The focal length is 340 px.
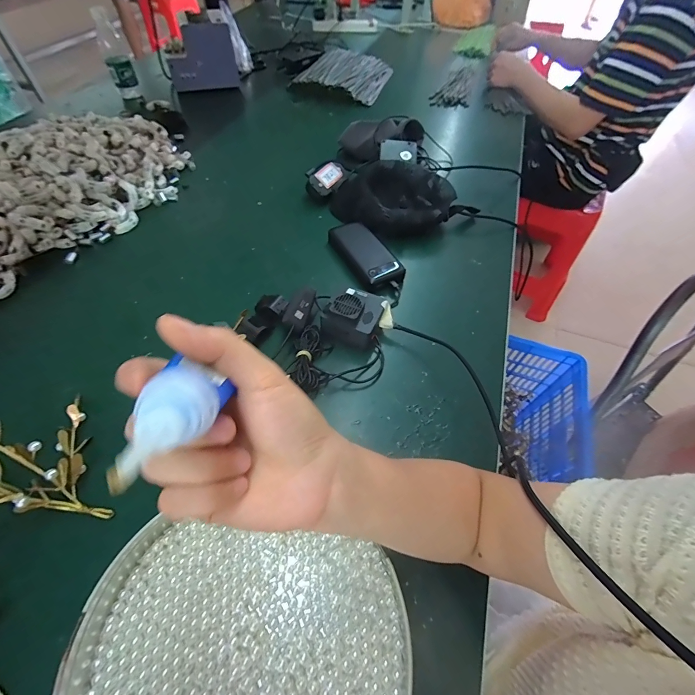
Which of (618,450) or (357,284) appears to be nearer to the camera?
(357,284)

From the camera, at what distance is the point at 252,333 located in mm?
472

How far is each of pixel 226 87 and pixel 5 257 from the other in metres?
0.789

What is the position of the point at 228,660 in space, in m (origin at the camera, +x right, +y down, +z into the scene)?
(-0.102, 0.266, 0.289)

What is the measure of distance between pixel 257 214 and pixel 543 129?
3.169 ft

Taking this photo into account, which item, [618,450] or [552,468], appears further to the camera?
[618,450]

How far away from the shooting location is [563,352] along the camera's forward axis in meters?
0.918

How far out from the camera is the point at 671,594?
165 millimetres

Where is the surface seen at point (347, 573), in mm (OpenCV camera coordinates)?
(0, 219, 329)

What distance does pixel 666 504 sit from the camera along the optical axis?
7.15 inches

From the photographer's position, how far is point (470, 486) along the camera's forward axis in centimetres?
30.0

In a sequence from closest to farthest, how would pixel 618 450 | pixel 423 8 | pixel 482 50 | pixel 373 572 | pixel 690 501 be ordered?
pixel 690 501 < pixel 373 572 < pixel 618 450 < pixel 482 50 < pixel 423 8

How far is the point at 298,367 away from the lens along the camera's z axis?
0.443 m

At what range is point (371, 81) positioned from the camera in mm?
1000

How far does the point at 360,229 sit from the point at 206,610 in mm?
567

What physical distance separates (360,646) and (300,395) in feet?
0.871

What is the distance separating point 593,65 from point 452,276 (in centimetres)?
82.5

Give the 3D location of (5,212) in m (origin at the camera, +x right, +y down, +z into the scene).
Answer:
(-0.543, -0.214, 0.539)

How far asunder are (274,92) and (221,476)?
119.3 cm

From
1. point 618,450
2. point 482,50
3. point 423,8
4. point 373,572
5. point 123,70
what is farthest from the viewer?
point 423,8

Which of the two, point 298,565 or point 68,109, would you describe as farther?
point 68,109

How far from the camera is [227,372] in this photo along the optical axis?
16.2cm

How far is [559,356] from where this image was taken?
929 mm
